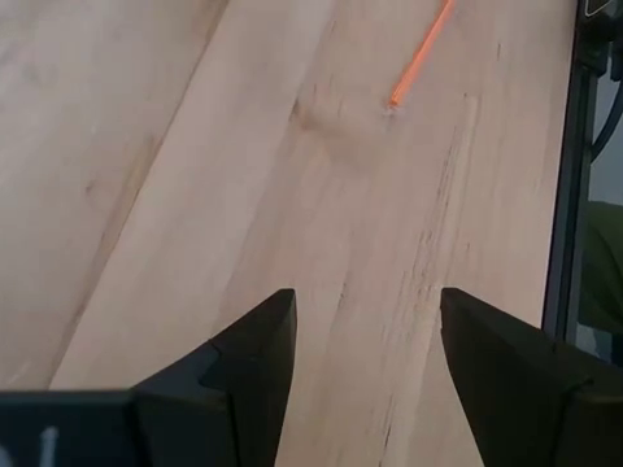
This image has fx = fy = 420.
camera range to the point at (248, 87) ... 19.8cm
Distance (the point at (92, 62), the point at (321, 152)) ... 10.5cm
closer to viewer the point at (615, 299) vs the point at (321, 152) ... the point at (321, 152)
depth at the point at (212, 282) ... 17.2cm
more distant of the point at (92, 62) / the point at (517, 420) ... the point at (92, 62)
camera-to-point at (408, 306) distance ... 19.0cm
